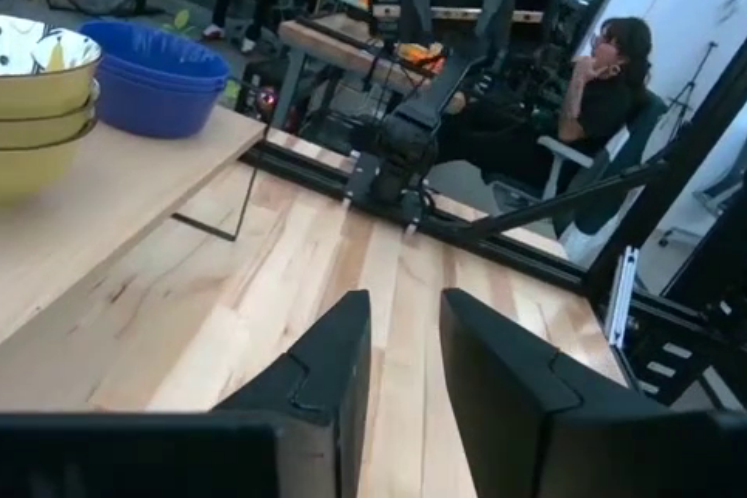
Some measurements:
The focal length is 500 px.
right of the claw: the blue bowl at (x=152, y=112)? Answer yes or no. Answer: No
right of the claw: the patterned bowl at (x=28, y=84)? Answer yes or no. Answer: No
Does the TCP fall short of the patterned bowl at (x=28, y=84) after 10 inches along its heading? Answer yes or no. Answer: No
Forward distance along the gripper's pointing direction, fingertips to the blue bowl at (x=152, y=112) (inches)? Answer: ~11.9 inches
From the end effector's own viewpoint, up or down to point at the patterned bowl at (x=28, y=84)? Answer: Up
